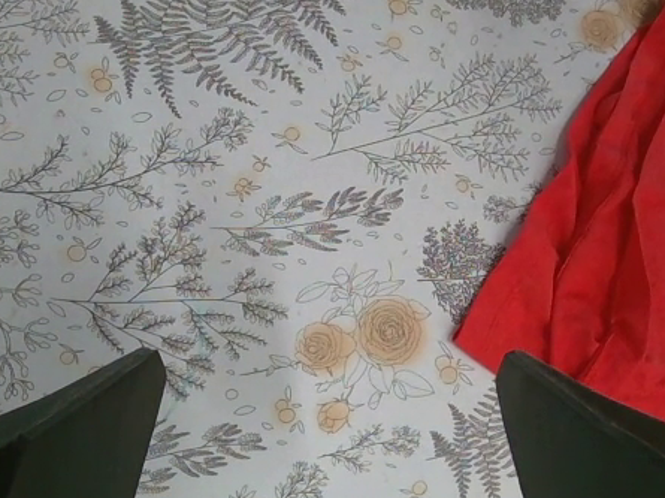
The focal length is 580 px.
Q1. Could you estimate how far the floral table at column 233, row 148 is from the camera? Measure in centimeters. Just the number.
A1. 33.4

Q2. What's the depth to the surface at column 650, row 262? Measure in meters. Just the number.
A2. 0.347

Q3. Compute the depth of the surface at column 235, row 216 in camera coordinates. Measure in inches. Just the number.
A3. 12.9

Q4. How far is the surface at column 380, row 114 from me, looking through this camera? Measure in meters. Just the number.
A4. 0.354

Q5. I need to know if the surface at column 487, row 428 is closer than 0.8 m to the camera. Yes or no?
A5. Yes.

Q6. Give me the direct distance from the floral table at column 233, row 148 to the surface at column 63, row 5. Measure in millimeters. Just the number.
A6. 120

